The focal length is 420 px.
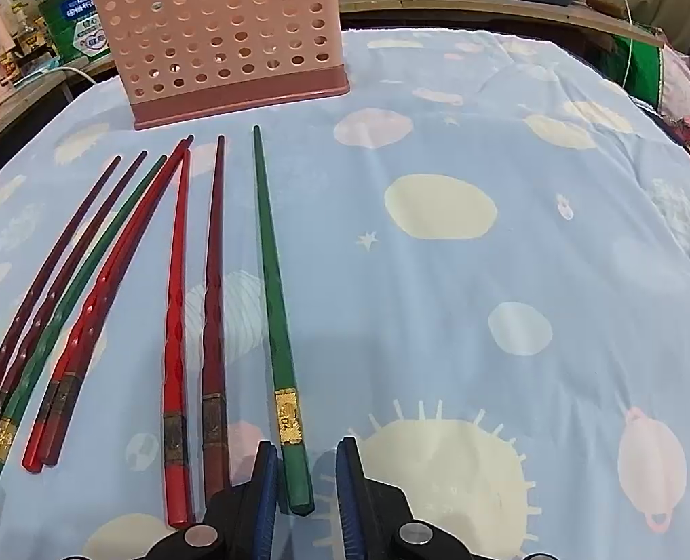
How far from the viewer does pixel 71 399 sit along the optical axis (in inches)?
5.40

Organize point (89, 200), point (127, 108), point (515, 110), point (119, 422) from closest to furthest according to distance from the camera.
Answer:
point (119, 422) < point (89, 200) < point (515, 110) < point (127, 108)

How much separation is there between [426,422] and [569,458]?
4.9cm

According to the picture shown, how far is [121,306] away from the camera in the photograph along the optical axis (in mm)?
171

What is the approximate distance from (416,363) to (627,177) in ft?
0.62

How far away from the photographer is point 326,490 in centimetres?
11.1

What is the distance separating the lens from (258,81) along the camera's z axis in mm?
298

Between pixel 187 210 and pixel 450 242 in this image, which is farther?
pixel 187 210

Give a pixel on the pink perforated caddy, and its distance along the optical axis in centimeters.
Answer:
[231, 24], 26.2 centimeters

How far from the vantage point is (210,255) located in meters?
0.18

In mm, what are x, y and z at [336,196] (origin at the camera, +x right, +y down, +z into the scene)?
(-4, -42, 206)

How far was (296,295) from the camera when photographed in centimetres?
16.4

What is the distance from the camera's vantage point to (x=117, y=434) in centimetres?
12.7

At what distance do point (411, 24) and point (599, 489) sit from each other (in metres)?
0.71

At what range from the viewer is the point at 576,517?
9.7 cm

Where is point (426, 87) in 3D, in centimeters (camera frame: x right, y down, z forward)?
(6.4, -15.0, 29.8)

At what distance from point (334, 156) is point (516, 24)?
0.62 metres

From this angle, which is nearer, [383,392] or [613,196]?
[383,392]
